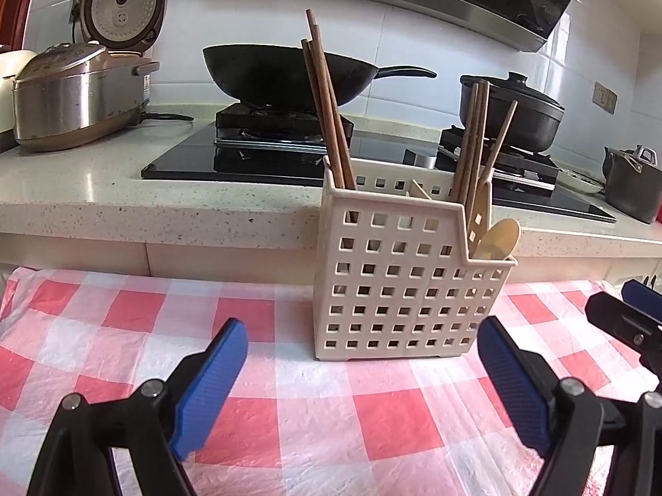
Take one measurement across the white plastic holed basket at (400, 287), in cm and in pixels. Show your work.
True size: about 16.1 cm
Opposite edges: (408, 356), (424, 169)
Size in the image = sqrt((424 - 408)^2 + (356 - 169)^2) = 188 px
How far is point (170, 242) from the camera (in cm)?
25.8
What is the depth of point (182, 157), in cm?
35.2
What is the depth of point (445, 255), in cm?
21.6
